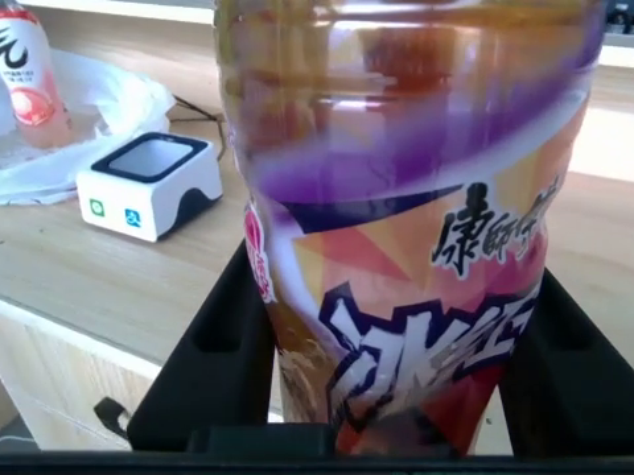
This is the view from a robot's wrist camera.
From the camera's point of view, which is nearer: point [235, 428] or the scanner at pixel [148, 185]? Reply in plain English.
Answer: Point [235, 428] is closer to the camera.
How far back from the lens is point [190, 370]? Round it. Reply in plain English.
Answer: 8 cm or so.
Which is farther from the spot the photo was taken from, point [258, 314] or point [189, 251]? Reply in plain English.
Answer: Point [189, 251] is further.
Which one is farther, camera-wise: point [161, 48] or point [610, 413]? Reply in plain English.
Answer: Point [161, 48] is more distant.
